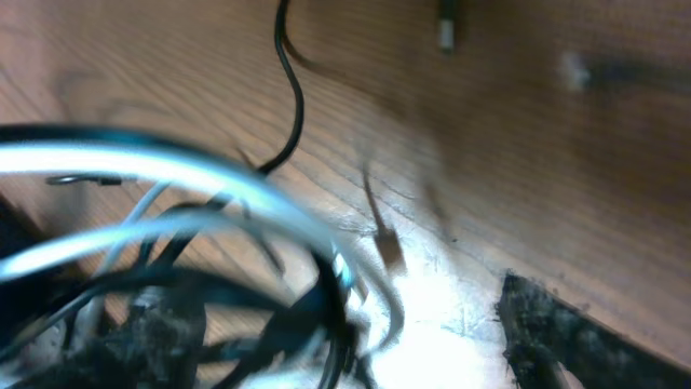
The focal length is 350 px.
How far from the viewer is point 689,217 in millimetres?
127

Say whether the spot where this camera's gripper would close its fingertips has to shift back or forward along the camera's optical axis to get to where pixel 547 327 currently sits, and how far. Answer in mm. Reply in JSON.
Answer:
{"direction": "back", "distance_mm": 24}

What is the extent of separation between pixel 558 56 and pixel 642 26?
28mm

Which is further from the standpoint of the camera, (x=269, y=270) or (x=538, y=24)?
(x=269, y=270)

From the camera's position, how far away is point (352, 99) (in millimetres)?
191

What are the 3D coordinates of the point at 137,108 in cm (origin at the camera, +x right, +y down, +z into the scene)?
(-16.8, -6.9, 28.5)

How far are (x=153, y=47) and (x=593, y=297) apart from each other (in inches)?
12.71

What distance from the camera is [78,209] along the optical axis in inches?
13.27

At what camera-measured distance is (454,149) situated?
0.17m

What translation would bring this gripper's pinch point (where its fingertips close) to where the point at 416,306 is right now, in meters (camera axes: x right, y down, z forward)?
(0.038, 0.023, 0.083)

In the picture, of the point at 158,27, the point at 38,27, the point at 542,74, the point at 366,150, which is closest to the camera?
the point at 542,74

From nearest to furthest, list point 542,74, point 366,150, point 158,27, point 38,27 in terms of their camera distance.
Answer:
point 542,74 < point 366,150 < point 158,27 < point 38,27

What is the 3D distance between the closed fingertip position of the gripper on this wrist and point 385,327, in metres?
0.10

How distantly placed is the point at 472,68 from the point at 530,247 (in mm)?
85

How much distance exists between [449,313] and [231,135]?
0.17 metres

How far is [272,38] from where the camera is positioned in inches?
8.49

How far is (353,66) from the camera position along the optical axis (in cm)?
19.0

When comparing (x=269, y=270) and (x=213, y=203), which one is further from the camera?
(x=213, y=203)

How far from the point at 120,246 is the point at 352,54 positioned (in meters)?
0.26

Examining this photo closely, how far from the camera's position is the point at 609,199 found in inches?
5.43

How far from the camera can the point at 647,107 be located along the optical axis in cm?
13.1

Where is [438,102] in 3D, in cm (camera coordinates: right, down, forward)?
(4.6, -4.4, 16.9)

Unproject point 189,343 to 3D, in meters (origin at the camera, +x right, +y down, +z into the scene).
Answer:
(-0.034, 0.034, 0.078)

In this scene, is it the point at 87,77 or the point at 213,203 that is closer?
the point at 213,203

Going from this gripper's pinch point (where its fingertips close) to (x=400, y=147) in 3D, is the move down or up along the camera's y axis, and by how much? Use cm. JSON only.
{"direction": "up", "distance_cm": 5.8}

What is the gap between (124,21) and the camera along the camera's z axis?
0.29 m

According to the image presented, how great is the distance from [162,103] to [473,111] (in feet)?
0.75
